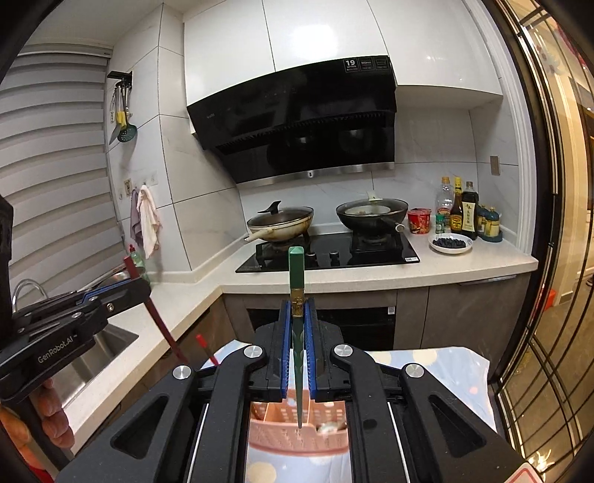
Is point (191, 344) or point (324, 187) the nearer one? Point (191, 344).
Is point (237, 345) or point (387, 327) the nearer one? Point (237, 345).
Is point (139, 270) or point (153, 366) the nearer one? Point (153, 366).
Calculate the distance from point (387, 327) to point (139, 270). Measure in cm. Approx. 108.7 cm.
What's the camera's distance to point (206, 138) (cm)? Approx. 92.9 cm.
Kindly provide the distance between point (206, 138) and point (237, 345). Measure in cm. Approx. 90.1 cm.
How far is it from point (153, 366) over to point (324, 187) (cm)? Approx. 114.6 cm.
